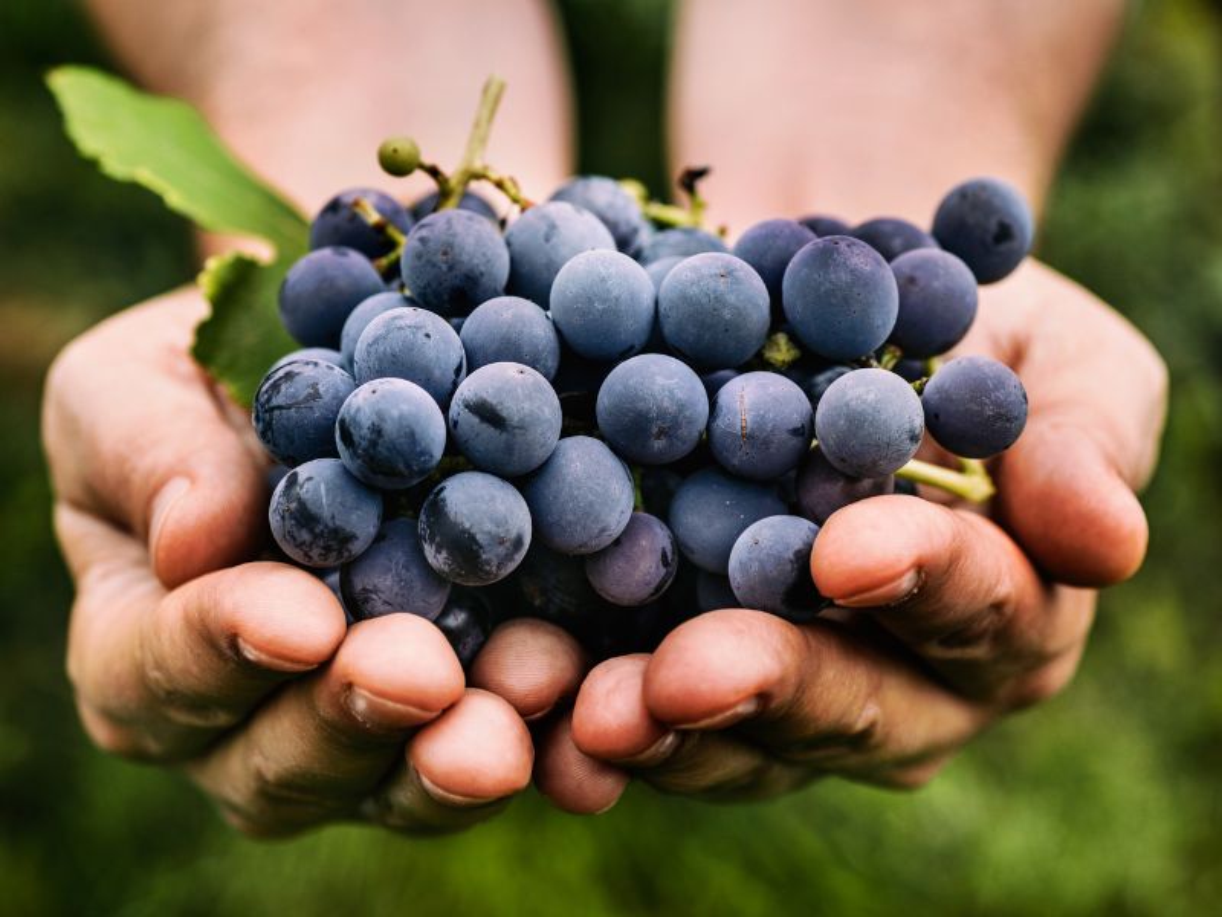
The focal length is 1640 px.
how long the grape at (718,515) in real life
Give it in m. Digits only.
0.017
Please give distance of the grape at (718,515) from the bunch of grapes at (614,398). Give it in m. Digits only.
0.025
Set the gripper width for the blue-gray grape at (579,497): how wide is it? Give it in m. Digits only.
0.016
